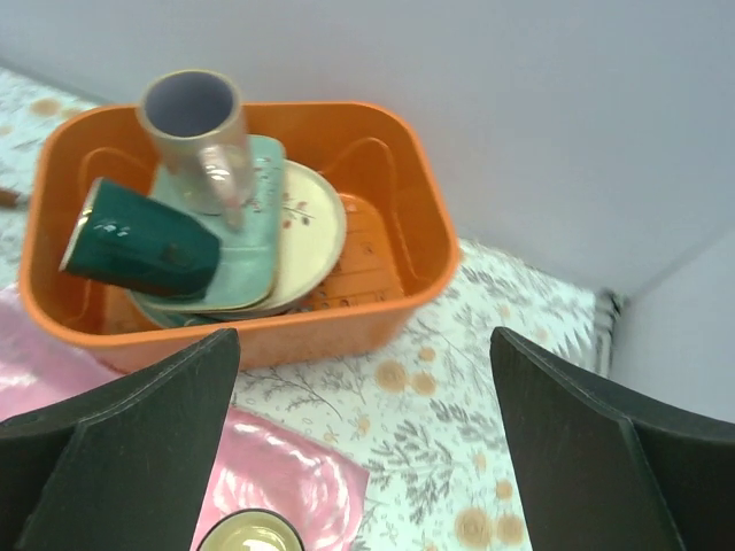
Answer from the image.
**Question:** How much further along its pointing direction must the tool tip go to reach the level of the cream round plate at pixel (312, 217)?
**Answer:** approximately 0.304m

**Question:** Quick check: fingertips to the dark green mug at pixel (133, 243), along the approach axis, how far?
**Answer:** approximately 0.160m

**Question:** Test item: indicate whether the cream round plate at pixel (312, 217) is located left or right of the gripper.
**Answer:** left

**Question:** So is the dark green mug at pixel (133, 243) left of the fingers, or right of them?
**Answer:** left

